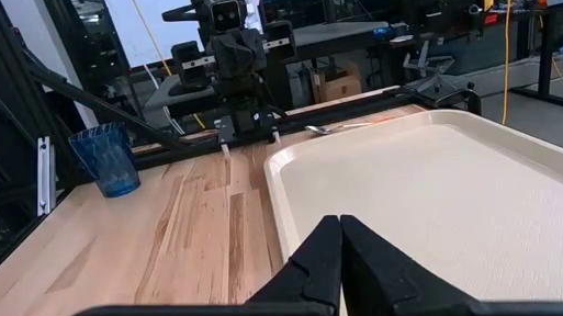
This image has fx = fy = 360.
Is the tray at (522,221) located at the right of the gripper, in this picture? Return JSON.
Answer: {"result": true}
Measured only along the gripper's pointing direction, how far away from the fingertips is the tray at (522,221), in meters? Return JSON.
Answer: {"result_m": 0.224}
